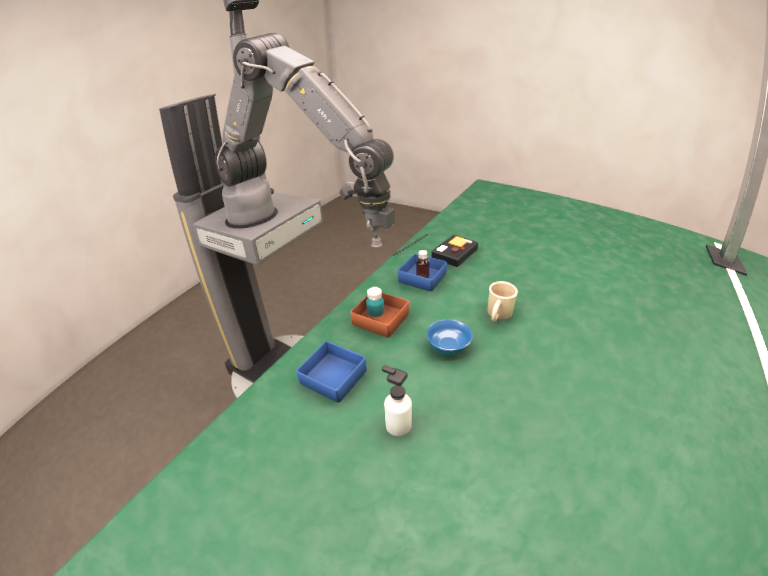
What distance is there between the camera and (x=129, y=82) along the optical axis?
160.7cm

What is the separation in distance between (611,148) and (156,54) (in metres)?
3.048

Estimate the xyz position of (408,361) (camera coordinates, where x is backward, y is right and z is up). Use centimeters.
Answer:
(-76.2, 5.0, -14.9)

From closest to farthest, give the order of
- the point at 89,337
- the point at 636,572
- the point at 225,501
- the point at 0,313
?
the point at 636,572 → the point at 225,501 → the point at 0,313 → the point at 89,337

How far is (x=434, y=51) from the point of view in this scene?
252.3cm

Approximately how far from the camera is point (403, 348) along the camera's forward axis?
0.794 m

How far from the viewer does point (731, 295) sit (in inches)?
33.83

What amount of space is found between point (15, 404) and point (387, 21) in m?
3.743

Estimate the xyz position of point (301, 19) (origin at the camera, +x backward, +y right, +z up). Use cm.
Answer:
(-252.4, -67.6, 220.2)

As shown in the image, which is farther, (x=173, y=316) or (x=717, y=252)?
(x=173, y=316)

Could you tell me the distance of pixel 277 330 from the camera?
205.6 centimetres

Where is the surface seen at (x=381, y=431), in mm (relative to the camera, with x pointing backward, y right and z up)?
(-624, -4, -248)

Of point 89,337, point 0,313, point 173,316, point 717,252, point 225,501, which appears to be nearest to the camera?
point 225,501

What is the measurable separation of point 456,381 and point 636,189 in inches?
97.47

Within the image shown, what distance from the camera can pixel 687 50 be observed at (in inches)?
61.46

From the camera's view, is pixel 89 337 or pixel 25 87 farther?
pixel 89 337

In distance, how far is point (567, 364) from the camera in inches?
28.36

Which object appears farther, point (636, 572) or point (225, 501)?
point (225, 501)

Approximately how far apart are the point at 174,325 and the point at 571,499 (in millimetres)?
2291

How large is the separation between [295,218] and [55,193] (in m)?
1.571

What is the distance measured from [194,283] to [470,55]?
2.619 m

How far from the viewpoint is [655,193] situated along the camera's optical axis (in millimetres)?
2203

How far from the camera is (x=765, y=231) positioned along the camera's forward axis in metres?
1.770
